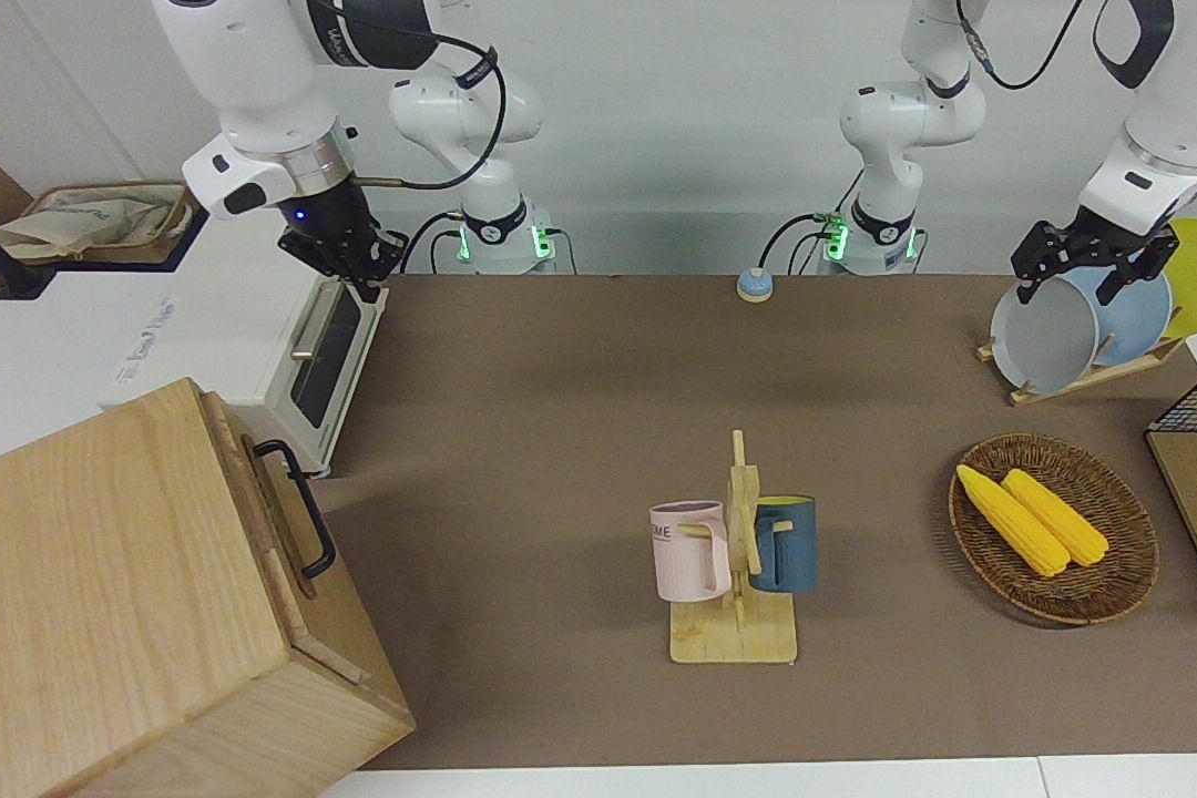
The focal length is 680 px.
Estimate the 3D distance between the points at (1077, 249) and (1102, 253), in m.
0.028
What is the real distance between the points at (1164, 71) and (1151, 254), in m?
0.220
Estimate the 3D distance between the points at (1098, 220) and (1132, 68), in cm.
13.4
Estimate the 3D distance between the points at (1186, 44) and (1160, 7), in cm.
4.4
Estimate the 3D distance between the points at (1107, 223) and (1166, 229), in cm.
9.8
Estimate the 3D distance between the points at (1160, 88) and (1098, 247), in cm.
17.2
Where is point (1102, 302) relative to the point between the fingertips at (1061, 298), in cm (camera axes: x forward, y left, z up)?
-0.7, -4.3, -0.5
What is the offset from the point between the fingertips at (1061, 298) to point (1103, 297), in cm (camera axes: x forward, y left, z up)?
-0.7, -4.4, 0.0
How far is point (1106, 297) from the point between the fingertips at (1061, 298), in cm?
4.6
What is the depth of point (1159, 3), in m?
0.548
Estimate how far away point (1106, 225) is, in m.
0.649
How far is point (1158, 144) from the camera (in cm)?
57.0
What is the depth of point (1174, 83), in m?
0.541
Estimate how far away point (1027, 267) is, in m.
0.714
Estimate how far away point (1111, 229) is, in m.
0.648
